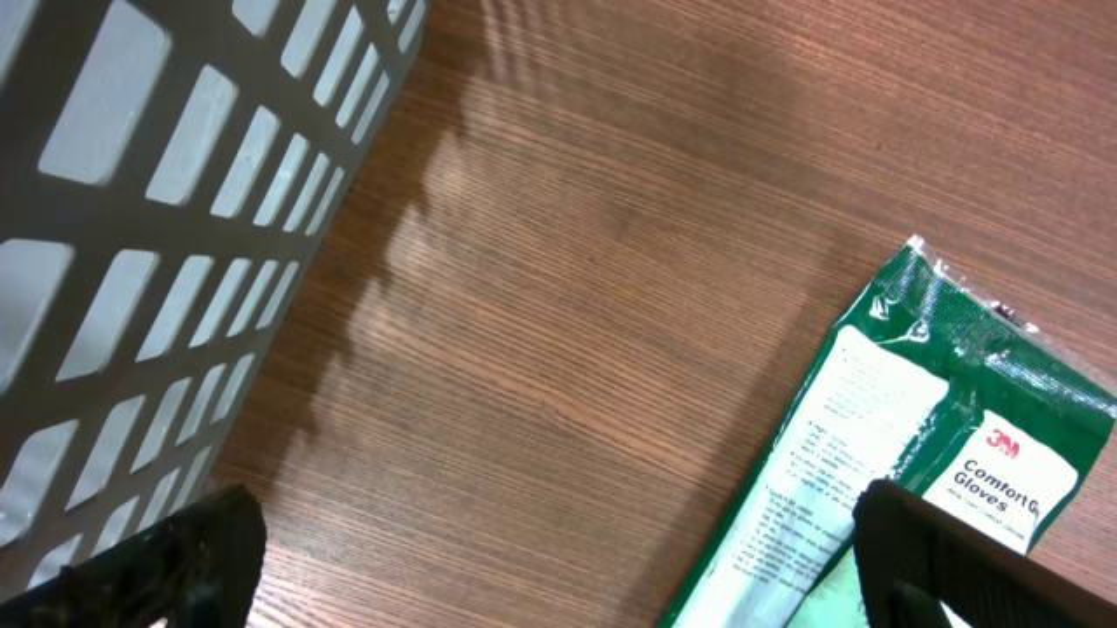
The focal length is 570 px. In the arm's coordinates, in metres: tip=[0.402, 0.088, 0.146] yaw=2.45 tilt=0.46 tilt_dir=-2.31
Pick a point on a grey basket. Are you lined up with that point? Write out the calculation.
Grey basket: at (192, 110)
Where the gripper would land: (548, 392)
Gap right in the picture ~ -0.067 m
Gap up in the picture ~ 0.069 m
Picture right, in the arm's axes = (cos(yaw), sin(yaw)) = (cos(2.45), sin(2.45)) = (-0.770, 0.638)
Picture up, in the arm's axes = (-sin(yaw), cos(yaw)) = (-0.638, -0.770)
Move = gap right * picture right + gap up * picture up = -0.067 * (-0.770, 0.638) + 0.069 * (-0.638, -0.770) = (0.008, -0.096) m
New position = tip + move = (0.402, 0.088) + (0.008, -0.096) = (0.410, -0.008) m
Length of the move = sqrt(0.008**2 + (-0.096)**2) = 0.096 m
Lined up (within 0.02 m)? 0.096 >= 0.02, so no
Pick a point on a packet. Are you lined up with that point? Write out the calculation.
Packet: at (945, 407)
Where the gripper would land: (548, 392)
Gap right in the picture ~ 0.172 m
Gap up in the picture ~ -0.003 m
Picture right, in the arm's axes = (cos(yaw), sin(yaw)) = (cos(2.45), sin(2.45)) = (-0.770, 0.638)
Picture up, in the arm's axes = (-sin(yaw), cos(yaw)) = (-0.638, -0.770)
Move = gap right * picture right + gap up * picture up = 0.172 * (-0.770, 0.638) + (-0.003) * (-0.638, -0.770) = (-0.131, 0.112) m
New position = tip + move = (0.402, 0.088) + (-0.131, 0.112) = (0.271, 0.200) m
Length of the move = sqrt((-0.131)**2 + 0.112**2) = 0.172 m
Lined up (within 0.02 m)? 0.172 >= 0.02, so no
